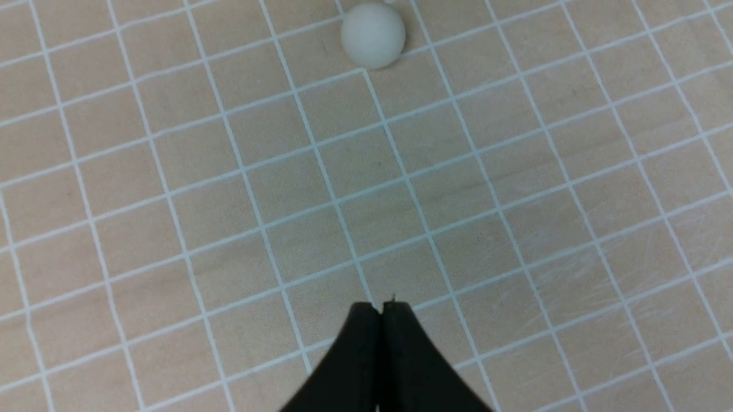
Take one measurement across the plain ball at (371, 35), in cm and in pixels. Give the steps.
Real size ≈ 4.0 cm
Opposite edges: (341, 35), (405, 35)
Size in the image = 405 - 341 = 64 px
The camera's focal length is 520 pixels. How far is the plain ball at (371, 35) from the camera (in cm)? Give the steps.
Depth = focal length × real size / size in the image = 520 × 4.0 / 64 = 32.5 cm
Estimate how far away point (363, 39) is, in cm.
31.1
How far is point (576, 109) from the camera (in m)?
0.34
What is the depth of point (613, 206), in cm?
32.6
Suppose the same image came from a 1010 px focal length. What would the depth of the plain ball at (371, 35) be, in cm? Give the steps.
Depth = focal length × real size / size in the image = 1010 × 4.0 / 64 = 63.1 cm
